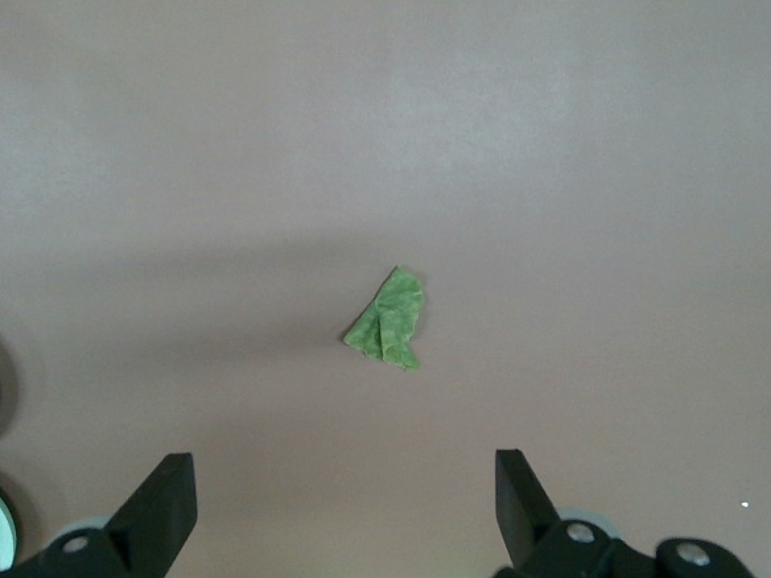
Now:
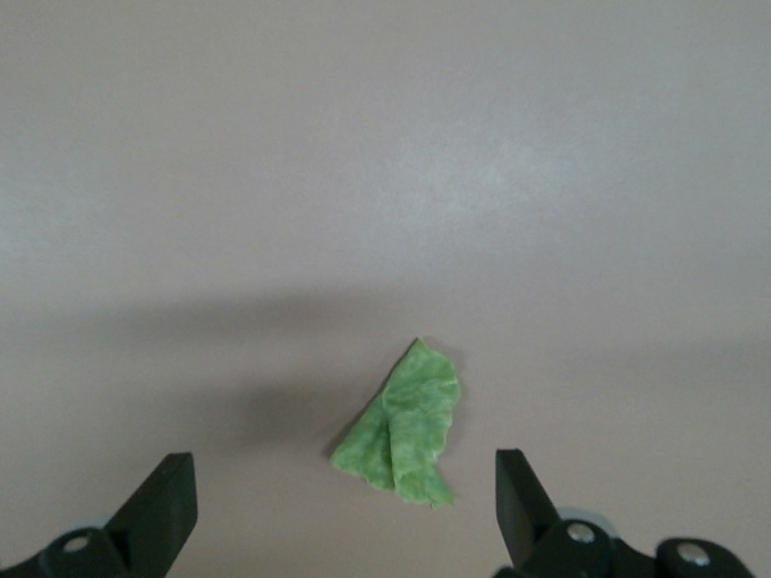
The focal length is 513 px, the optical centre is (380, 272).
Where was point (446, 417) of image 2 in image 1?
[415, 314]
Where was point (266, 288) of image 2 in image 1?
[302, 234]
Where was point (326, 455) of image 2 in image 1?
[340, 337]
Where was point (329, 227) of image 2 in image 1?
[342, 196]
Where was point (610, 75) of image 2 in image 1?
[521, 99]
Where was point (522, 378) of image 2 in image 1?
[462, 291]
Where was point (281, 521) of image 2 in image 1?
[312, 379]
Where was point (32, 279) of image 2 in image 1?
[153, 227]
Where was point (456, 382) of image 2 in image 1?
[421, 293]
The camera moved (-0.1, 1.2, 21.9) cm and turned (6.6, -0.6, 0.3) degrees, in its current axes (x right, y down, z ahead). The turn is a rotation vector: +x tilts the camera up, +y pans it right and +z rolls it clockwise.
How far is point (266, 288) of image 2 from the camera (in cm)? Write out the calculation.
Match in image 1: (302, 234)
Lens distortion: small
With the camera's turn undone = (302, 234) rotated by (-6.6, 0.6, -0.3) degrees = (308, 294)
Parallax in x = 308 - 266 = 42 px
Pixels from centre = 308 - 380 = -72 px
Depth = (focal length · move right - pixels from centre · move ahead) / parallax = (513 · (-0.1) - (-72) · 21.9) / 42 = (-51.3 - (-1576.8)) / 42 = 1525.5 / 42 = 36.3 cm
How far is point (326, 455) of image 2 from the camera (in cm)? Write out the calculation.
Match in image 1: (340, 337)
Lens distortion: small
With the camera's turn undone = (340, 337) rotated by (-6.6, 0.6, -0.3) degrees = (345, 398)
Parallax in y = 398 - 455 = -57 px
Pixels from centre = 398 - 272 = 126 px
Depth = (focal length · move down - pixels from centre · move ahead) / parallax = (513 · 1.2 - 126 · 21.9) / (-57) = (615.6 - 2759.4) / (-57) = -2143.8 / (-57) = 37.6 cm
